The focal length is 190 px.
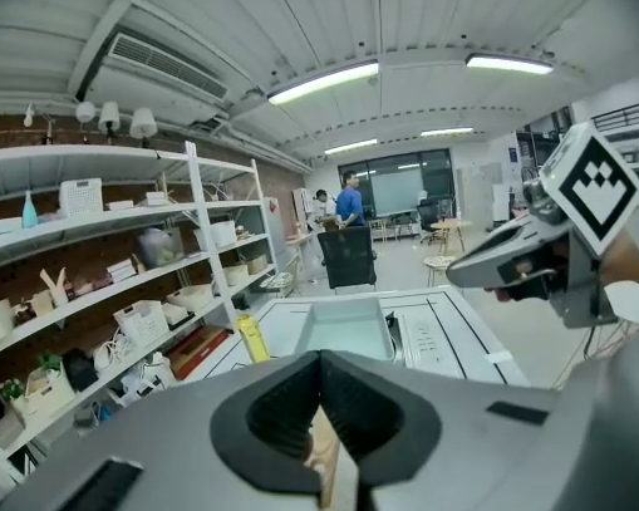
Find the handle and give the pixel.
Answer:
(323, 458)

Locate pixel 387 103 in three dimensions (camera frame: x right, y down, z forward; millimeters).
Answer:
(1193, -2646, 2712)

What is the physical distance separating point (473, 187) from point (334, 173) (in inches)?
151.73

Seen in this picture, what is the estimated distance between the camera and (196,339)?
1518 millimetres

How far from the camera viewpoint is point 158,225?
156.0 cm

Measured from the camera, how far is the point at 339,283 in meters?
1.904

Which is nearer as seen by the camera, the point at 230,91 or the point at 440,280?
the point at 230,91

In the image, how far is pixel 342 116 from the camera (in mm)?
3035

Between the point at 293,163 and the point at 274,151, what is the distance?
3.545 ft

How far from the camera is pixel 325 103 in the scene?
2553 millimetres

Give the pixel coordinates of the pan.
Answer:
[342,327]

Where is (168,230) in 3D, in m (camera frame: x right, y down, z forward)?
(-1.088, -0.188, 1.148)

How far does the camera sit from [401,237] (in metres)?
5.486

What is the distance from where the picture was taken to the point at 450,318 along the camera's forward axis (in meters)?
0.491

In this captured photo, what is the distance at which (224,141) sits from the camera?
230.0cm

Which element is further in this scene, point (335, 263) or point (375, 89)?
point (375, 89)

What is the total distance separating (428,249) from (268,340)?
4439 millimetres

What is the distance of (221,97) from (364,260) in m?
2.276

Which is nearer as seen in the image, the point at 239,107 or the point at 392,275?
the point at 239,107
